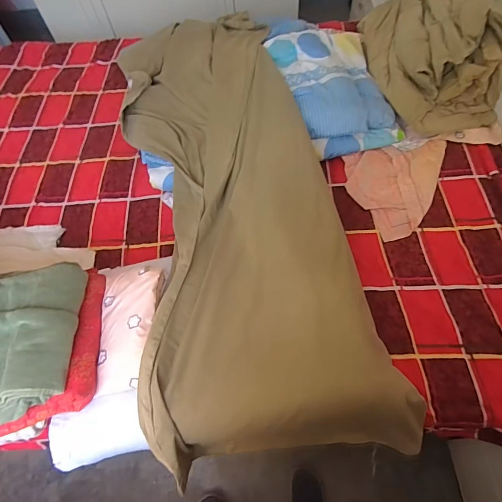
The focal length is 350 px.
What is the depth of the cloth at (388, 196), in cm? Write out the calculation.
Opposite edges: (342, 159), (443, 159)
Actual size ≈ 34.7 cm
Apparent size = 443 - 342 = 101 px
Depth = focal length × actual size / apparent size = 350 × 34.7 / 101 = 120.2 cm
